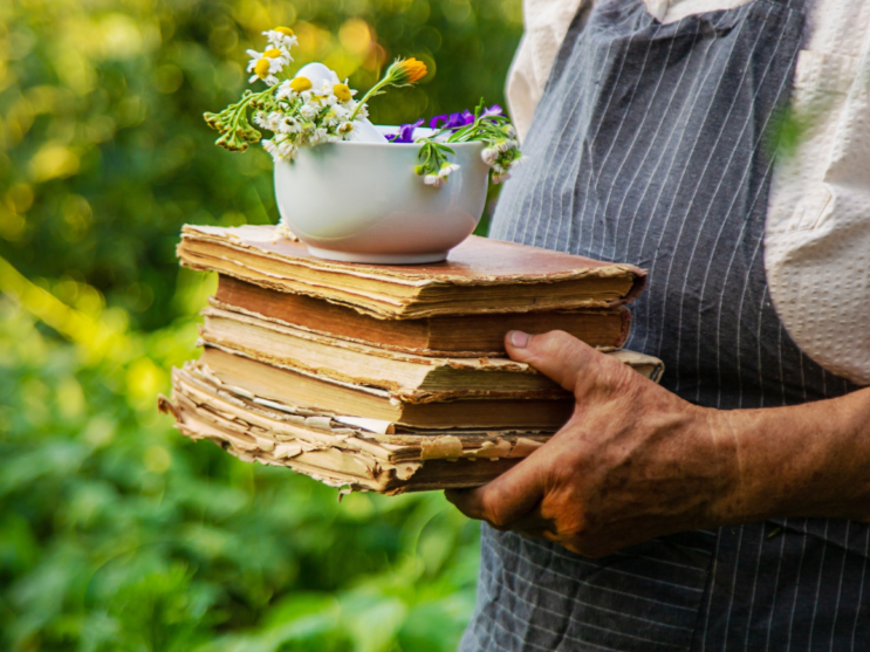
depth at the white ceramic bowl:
0.773 metres
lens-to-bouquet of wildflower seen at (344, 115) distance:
0.780 metres
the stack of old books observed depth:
0.764 metres
